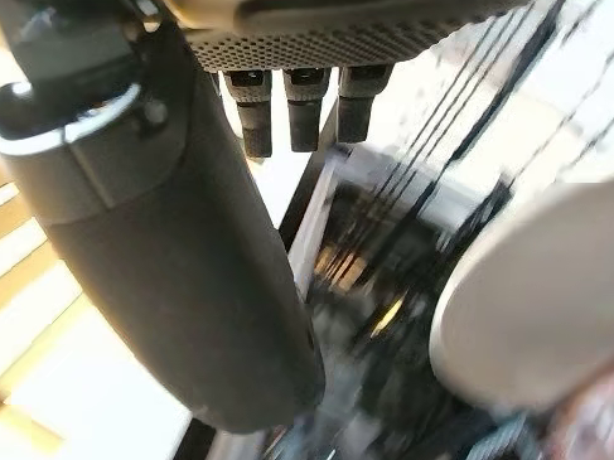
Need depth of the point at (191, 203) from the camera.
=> 5.5 centimetres.
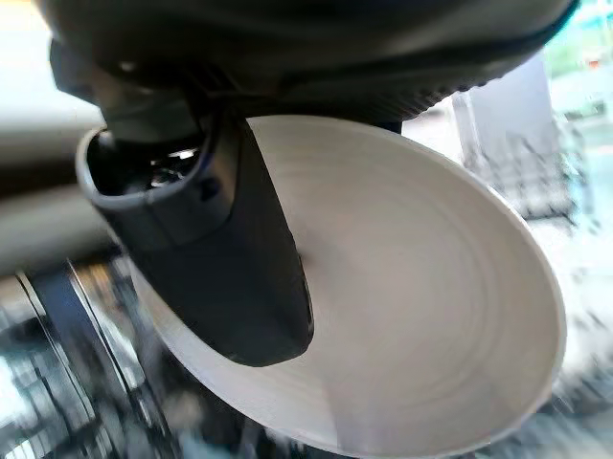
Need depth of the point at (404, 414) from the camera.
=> 14.9 centimetres.
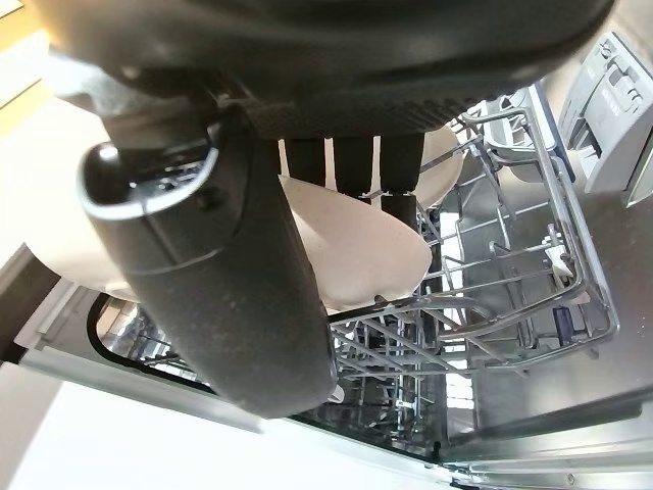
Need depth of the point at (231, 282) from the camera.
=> 6.2 centimetres.
